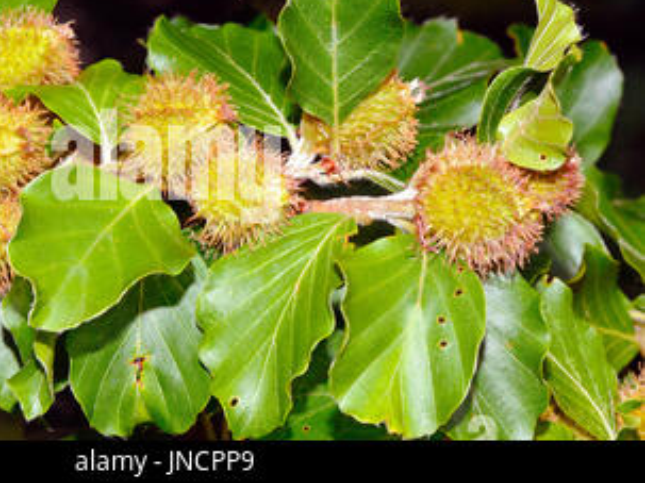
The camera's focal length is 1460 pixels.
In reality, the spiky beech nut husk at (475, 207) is 2.4cm wide.
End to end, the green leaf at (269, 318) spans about 4.4cm.
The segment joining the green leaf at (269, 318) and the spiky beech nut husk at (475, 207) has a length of 4.5cm.
